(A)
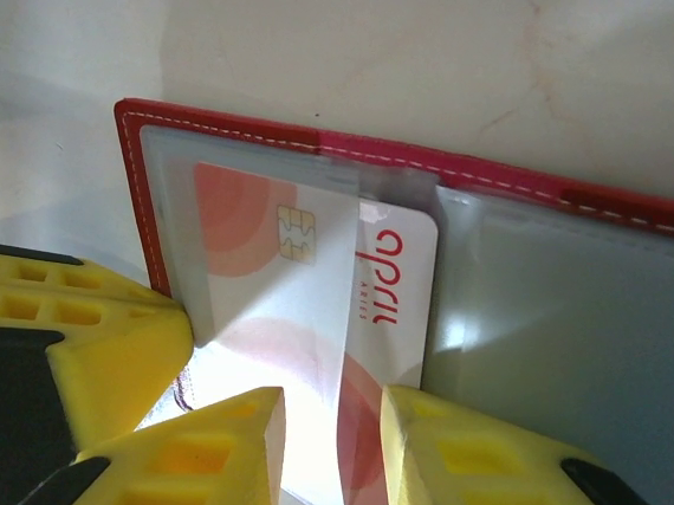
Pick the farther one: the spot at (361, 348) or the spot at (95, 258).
That's the spot at (95, 258).
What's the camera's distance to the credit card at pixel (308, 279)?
9.7 centimetres.
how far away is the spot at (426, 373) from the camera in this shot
It's about 9.1 centimetres away.
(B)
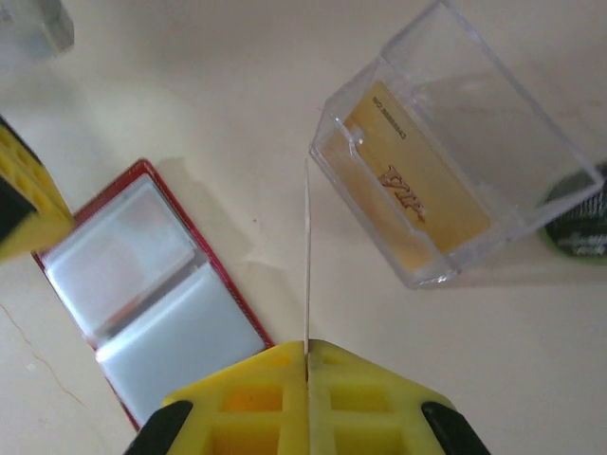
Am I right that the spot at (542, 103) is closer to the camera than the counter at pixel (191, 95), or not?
Yep.
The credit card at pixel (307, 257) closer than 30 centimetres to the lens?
Yep.
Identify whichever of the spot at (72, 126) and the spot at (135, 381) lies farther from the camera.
The spot at (72, 126), it's more distant.
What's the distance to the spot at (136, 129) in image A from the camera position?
I'd say 11.4 centimetres.
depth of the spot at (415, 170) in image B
Somewhere near 17.1 centimetres.
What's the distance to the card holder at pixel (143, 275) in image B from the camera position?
Maybe 23.0 centimetres.
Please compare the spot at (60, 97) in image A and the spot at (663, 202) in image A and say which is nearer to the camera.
The nearer one is the spot at (663, 202) in image A.
